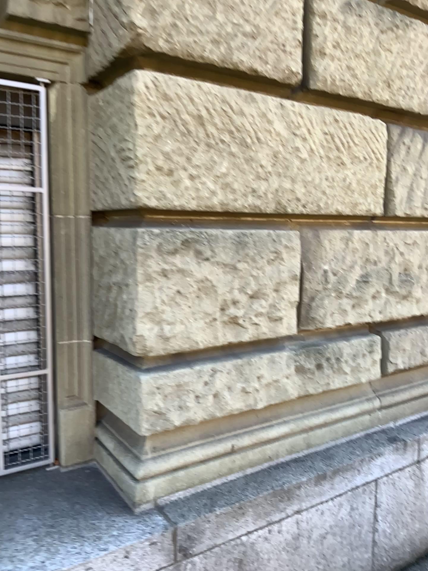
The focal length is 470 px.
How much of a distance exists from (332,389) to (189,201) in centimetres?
119

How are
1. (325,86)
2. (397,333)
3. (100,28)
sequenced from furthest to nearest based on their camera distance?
(397,333) → (325,86) → (100,28)

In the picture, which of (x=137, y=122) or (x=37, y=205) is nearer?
(x=137, y=122)

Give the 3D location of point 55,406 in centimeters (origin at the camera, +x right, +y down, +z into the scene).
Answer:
(-65, 50, 195)

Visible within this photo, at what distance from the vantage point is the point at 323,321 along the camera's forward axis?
2.16 metres

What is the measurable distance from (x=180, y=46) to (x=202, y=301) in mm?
892

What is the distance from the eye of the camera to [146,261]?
1.58 meters

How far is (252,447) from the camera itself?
1991 mm

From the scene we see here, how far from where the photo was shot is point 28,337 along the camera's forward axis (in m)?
1.99

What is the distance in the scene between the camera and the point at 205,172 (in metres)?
1.71

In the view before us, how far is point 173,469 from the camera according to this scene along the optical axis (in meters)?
1.79

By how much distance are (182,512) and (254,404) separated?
534mm

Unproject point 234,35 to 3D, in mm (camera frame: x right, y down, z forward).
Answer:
(73, -904, 1706)

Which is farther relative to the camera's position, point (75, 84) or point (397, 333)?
point (397, 333)

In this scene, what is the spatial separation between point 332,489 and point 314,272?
0.96 m

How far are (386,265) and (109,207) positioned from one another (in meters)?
1.41

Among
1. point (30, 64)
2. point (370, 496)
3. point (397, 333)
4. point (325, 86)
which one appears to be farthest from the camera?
point (397, 333)

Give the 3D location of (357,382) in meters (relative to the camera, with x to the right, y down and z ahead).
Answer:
(0.71, 0.48, 2.38)

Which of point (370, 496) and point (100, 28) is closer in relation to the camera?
point (100, 28)

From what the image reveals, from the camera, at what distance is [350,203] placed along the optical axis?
219 cm

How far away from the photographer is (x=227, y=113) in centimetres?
173

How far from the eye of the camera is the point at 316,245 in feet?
6.90

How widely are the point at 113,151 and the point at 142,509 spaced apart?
48.4 inches
